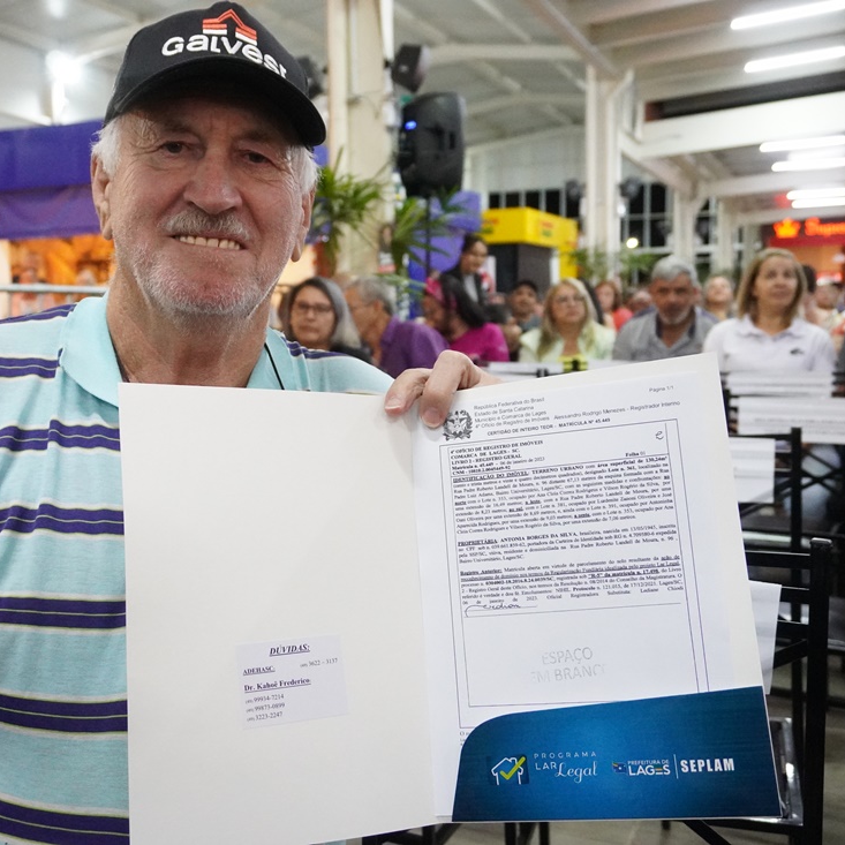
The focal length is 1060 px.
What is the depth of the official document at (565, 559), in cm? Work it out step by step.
Endpoints: (456, 400), (453, 811)
Physical size ~ 29.0 cm
Size in pixels = sqrt((456 - 453)**2 + (811 - 400)**2) = 411 px
Distance from the camera = focal length * physical size / size in pixels = 1060 * 29.0 / 411 = 74.8 cm
